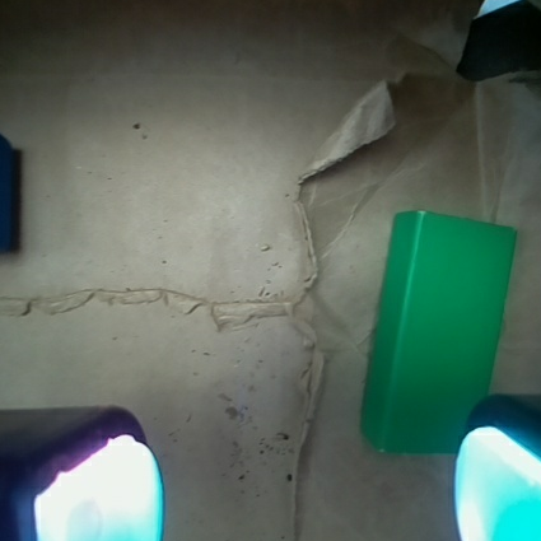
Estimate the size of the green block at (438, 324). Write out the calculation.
Real size: about 6.0 cm
Edges: (417, 452), (457, 218)
Size in the image = sqrt((457 - 417)^2 + (452 - 218)^2) = 237 px
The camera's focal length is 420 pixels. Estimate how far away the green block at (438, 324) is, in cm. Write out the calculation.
Depth = focal length * real size / size in the image = 420 * 6.0 / 237 = 10.6 cm
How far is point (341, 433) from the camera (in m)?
0.119
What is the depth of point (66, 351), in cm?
11.1
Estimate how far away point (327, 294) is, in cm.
12.0
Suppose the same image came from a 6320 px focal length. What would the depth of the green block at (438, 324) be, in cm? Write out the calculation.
Depth = focal length * real size / size in the image = 6320 * 6.0 / 237 = 160.0 cm
